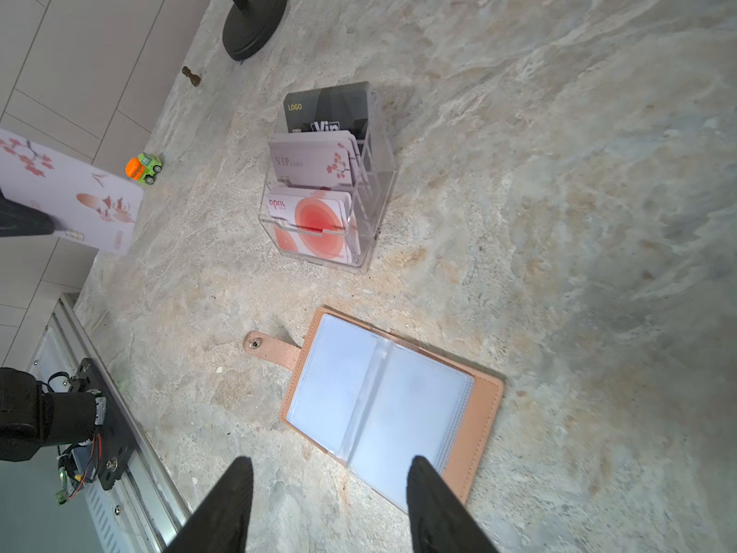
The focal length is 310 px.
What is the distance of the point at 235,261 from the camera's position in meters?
0.36

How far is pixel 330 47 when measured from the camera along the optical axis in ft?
1.28

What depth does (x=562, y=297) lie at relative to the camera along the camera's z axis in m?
0.22

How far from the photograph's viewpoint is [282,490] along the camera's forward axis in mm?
259

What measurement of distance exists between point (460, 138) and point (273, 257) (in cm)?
21.0

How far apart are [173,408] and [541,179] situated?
42.7cm

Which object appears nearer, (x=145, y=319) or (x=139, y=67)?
(x=145, y=319)

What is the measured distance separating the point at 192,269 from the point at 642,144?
1.465 ft

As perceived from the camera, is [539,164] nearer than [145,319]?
Yes

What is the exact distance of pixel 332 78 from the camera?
372 mm

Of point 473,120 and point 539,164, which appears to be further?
point 473,120

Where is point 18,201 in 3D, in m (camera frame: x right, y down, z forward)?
(-0.195, -0.040, 0.149)

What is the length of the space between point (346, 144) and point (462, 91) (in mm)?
123

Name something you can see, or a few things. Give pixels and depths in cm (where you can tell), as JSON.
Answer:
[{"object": "marbled stone tabletop", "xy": [568, 240], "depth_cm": 22.7}, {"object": "clear acrylic tiered stand", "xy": [377, 191]}]

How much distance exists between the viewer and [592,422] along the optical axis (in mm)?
197

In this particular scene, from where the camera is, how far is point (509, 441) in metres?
0.21

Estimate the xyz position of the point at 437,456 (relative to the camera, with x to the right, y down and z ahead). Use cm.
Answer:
(4.6, 11.6, 21.7)

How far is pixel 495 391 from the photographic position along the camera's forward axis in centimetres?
21.7
